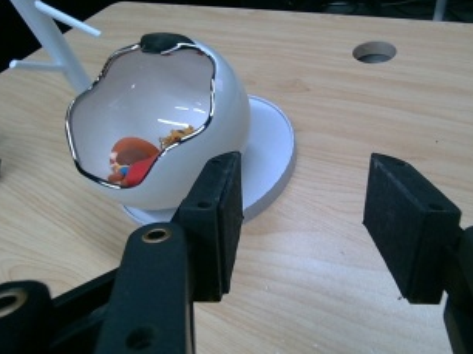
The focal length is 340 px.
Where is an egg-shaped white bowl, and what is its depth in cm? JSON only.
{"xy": [167, 87], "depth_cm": 29.3}
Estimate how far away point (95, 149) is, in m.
0.261
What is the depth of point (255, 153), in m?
0.294
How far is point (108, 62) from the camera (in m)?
0.267
